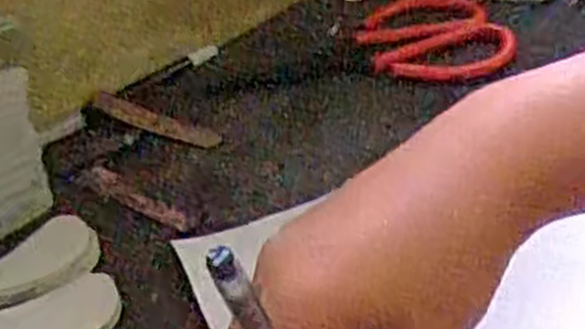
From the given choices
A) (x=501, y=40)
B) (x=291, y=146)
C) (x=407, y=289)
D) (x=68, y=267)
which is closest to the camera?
(x=407, y=289)

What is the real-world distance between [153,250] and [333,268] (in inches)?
6.47

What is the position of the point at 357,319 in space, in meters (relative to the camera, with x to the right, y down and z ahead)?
(0.021, 0.050, 0.278)

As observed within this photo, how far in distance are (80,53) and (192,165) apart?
0.338 ft

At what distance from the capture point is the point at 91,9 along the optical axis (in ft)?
1.72

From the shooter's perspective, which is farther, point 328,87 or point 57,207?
point 328,87

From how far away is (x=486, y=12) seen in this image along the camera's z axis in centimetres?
58.9

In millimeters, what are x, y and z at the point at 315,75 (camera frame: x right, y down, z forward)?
(14, -56, 545)

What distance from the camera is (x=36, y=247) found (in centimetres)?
41.3

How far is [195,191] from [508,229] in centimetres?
21.8

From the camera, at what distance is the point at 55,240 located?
41.9cm

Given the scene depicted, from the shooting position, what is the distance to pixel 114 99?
513mm

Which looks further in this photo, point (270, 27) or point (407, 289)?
point (270, 27)

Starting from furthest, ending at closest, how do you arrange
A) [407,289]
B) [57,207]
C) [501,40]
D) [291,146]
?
1. [501,40]
2. [291,146]
3. [57,207]
4. [407,289]

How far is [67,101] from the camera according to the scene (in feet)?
1.67

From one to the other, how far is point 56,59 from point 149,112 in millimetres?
64

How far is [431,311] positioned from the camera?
27.8cm

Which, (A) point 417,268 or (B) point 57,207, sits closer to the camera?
(A) point 417,268

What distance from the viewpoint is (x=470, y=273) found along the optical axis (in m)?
0.28

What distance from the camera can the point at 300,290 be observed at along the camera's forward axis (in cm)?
27.6

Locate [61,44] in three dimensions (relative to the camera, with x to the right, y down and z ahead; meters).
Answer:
(-0.140, -0.072, 0.508)

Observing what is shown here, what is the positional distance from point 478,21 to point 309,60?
0.391 feet

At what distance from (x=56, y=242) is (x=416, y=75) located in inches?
9.63
